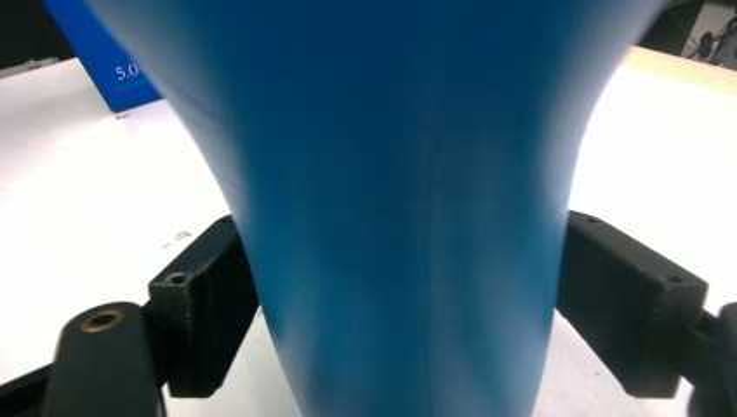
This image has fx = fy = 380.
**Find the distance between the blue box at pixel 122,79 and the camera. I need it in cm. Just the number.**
32.0

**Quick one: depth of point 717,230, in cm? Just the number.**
17.1

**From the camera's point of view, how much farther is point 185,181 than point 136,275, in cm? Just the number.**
5.7

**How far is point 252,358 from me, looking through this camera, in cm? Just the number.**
14.9

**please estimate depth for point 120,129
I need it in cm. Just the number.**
30.9

